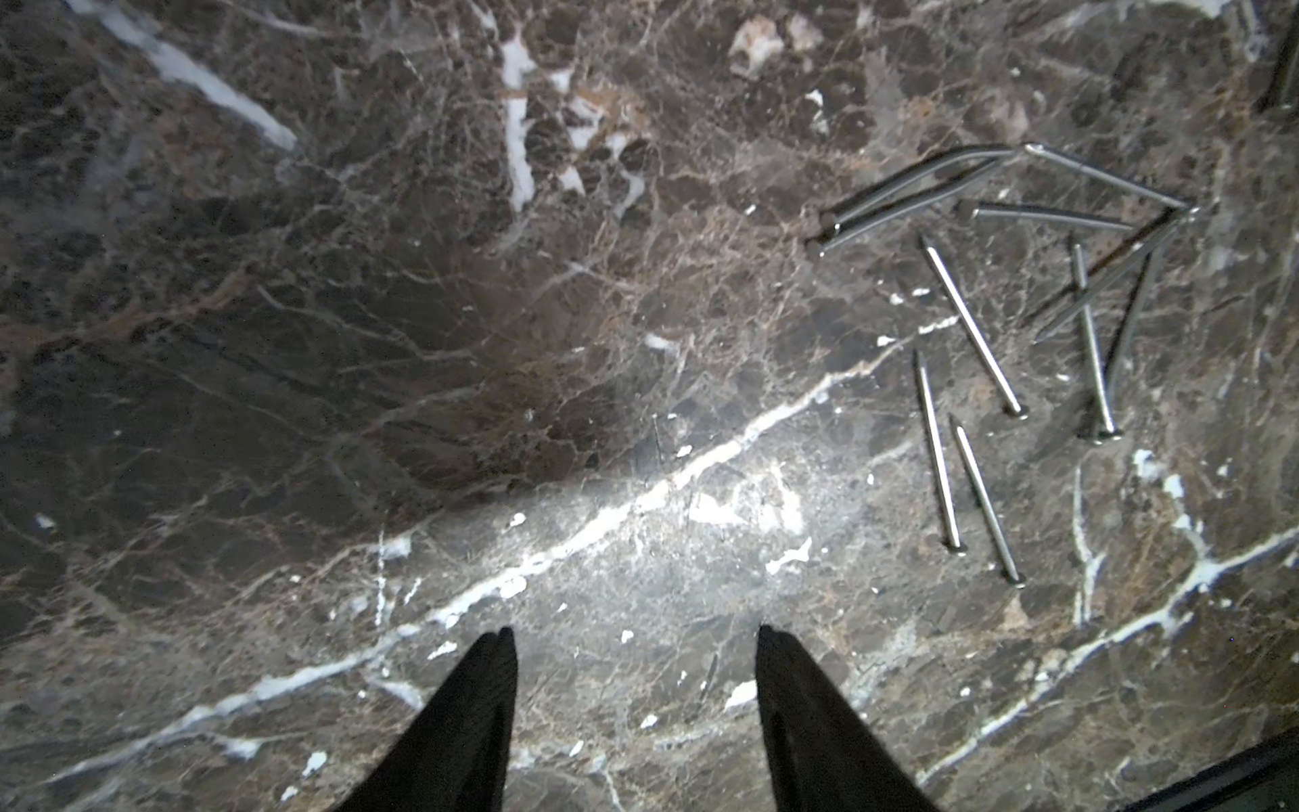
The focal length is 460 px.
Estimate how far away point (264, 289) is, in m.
0.115
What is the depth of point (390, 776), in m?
0.060
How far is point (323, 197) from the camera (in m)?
0.114
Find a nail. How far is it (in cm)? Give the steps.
Location: (1017, 410)
Endpoints: (920, 240), (1021, 418)
Size in the image = √((1021 − 920)² + (418 − 240)²) = 205 px
Real size ≈ 7.4 cm
Distance from the camera = focal length × real size / size in the image = 460 × 7.4 / 205 = 16.6 cm
